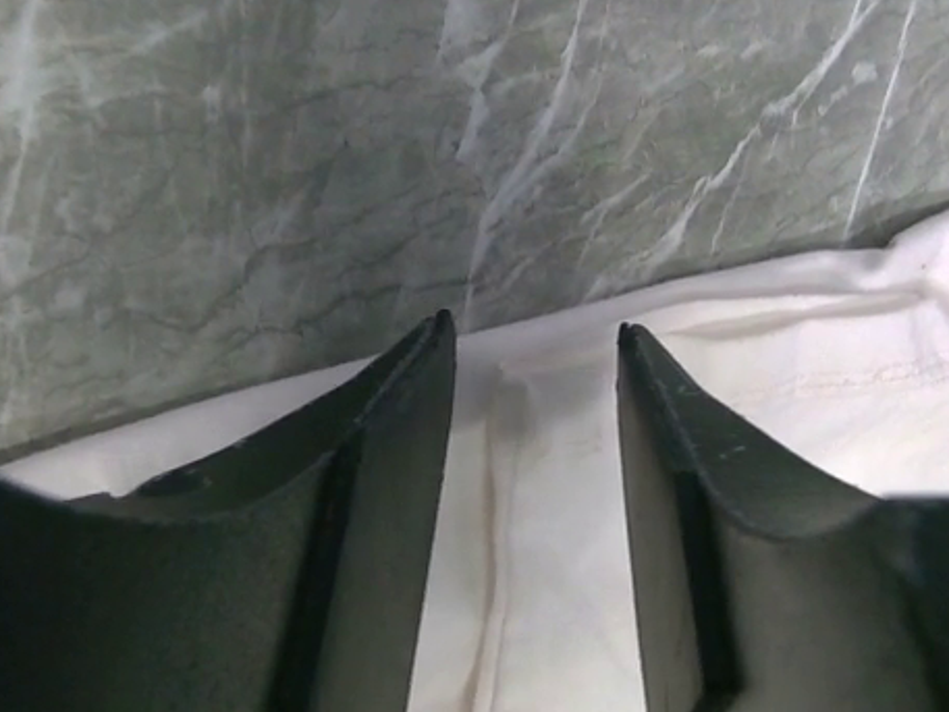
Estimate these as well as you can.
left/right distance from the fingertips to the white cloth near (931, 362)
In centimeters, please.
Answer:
10.0 to the right
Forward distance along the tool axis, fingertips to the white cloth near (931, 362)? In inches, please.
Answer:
1.1
